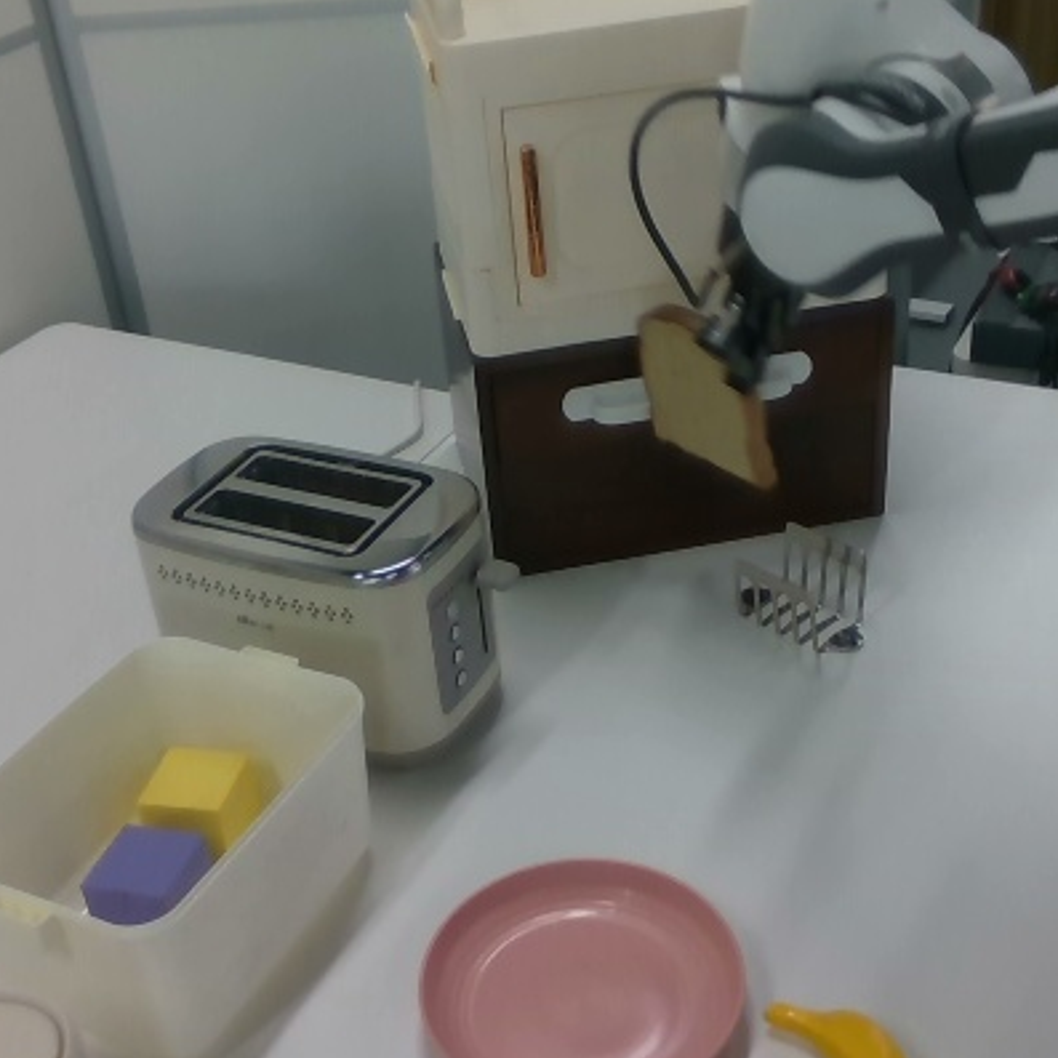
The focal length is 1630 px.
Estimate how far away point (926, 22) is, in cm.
86.6
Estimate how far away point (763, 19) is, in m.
0.902
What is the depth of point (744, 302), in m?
1.062
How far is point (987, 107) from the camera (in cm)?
85.9
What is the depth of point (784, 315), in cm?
111.1
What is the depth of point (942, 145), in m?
0.768
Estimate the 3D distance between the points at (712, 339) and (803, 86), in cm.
20.3
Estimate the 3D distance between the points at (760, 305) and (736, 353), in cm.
3.5
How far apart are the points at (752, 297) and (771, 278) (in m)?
0.022
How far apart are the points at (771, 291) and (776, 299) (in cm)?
0.6
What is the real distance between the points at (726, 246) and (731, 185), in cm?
5.7
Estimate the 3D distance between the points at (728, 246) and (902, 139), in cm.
25.7
